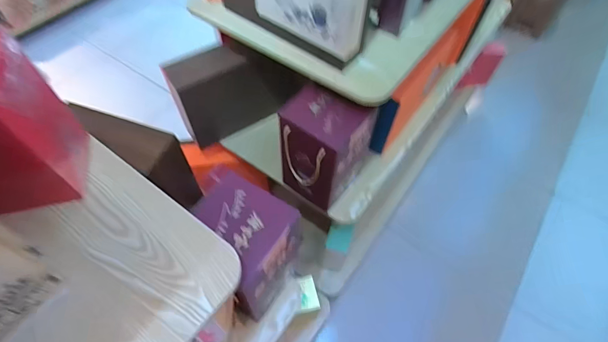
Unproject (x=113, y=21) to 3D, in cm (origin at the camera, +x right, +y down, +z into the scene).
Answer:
(-113.2, -88.9, 206.9)

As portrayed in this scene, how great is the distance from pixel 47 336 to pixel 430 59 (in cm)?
104.1

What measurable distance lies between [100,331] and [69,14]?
2.27 meters

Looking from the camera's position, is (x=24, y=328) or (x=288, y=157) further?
(x=288, y=157)

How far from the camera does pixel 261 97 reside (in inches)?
40.00

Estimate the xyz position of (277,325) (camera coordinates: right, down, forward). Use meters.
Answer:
(-0.063, 0.364, 0.819)

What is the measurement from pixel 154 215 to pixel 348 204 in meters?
0.56

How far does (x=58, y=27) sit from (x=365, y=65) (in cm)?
207.1

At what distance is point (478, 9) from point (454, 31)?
0.451 feet

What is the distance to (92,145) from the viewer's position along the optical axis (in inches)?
24.96

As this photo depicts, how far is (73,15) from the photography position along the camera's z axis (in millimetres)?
2083

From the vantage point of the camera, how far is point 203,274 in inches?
20.15

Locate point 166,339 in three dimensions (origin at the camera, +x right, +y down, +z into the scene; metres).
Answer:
(-0.185, 0.226, 0.468)

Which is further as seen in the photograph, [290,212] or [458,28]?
[458,28]

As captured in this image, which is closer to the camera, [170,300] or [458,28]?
[170,300]

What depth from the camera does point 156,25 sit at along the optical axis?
2.03 m

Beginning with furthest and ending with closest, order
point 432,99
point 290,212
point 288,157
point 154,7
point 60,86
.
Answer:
point 154,7 > point 60,86 > point 432,99 > point 288,157 > point 290,212

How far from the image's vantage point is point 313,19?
2.314 feet

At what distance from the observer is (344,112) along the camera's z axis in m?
0.77

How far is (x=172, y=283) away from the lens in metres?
0.50

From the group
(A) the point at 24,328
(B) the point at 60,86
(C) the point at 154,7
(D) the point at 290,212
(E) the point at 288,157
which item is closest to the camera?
(A) the point at 24,328

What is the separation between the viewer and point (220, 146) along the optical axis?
1130 mm

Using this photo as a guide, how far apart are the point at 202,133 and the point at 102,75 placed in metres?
1.20
